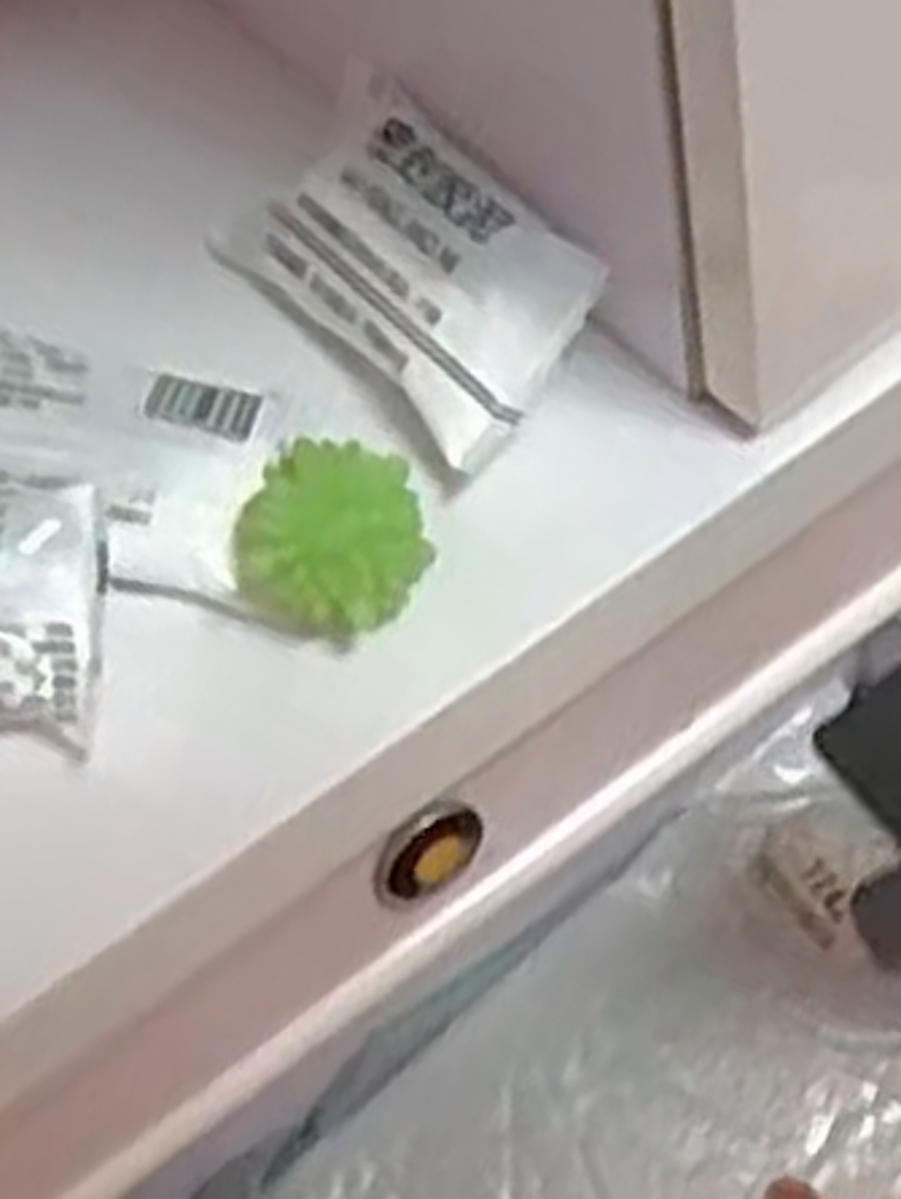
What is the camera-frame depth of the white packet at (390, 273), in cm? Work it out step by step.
Opposite edges: (250, 207), (514, 432)
Physical size across the view: about 6.9 cm
Apparent size = sqrt((514 - 250)^2 + (432 - 207)^2) = 347 px
Focal length: about 1970 px
Distance = focal length * physical size / apparent size = 1970 * 6.9 / 347 = 39.2 cm
